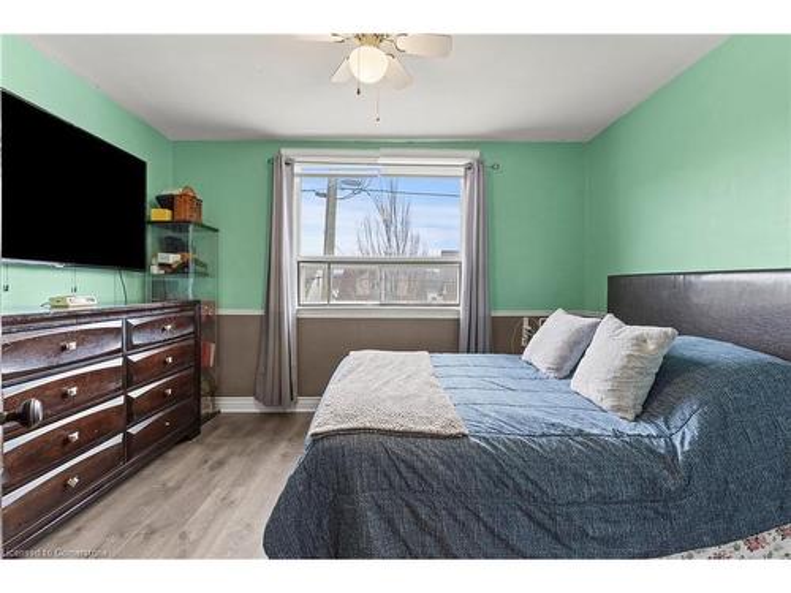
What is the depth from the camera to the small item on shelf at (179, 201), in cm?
367.0
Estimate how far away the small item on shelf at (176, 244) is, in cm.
378.7
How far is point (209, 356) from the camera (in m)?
3.828
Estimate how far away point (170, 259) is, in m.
3.629
